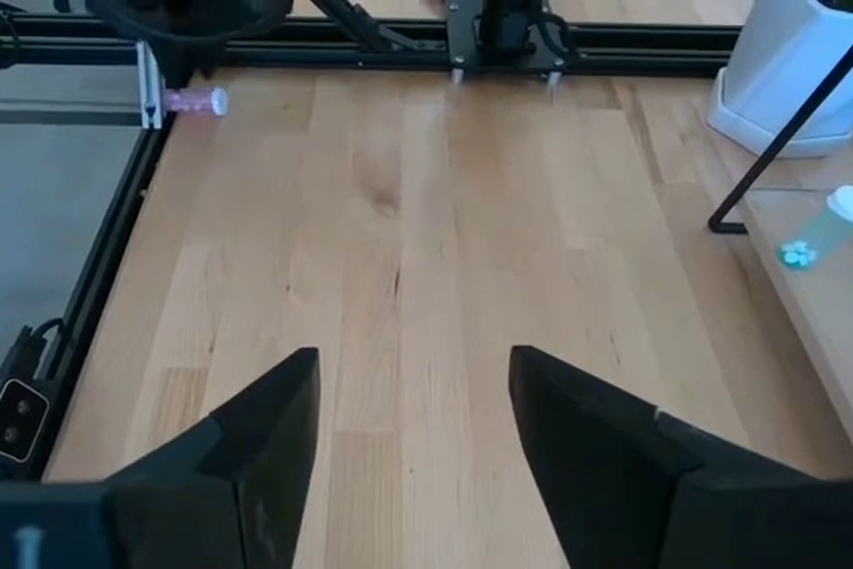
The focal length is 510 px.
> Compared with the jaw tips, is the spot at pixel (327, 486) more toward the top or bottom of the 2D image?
bottom
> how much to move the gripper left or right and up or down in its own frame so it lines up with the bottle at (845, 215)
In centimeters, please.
29.3cm right, 2.1cm down
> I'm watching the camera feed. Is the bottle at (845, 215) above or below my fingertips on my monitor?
above
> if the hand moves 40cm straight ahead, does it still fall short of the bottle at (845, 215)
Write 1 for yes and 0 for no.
0
